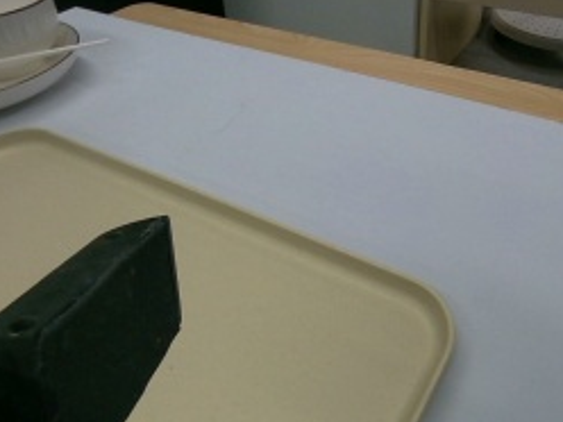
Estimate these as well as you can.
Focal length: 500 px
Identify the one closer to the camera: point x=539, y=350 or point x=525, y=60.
Point x=539, y=350

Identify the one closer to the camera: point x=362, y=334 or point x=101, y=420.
Point x=101, y=420

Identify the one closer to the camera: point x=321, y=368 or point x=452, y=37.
Point x=321, y=368

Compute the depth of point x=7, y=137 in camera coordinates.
41.3 cm

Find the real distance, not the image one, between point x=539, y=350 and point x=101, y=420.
21.7 cm

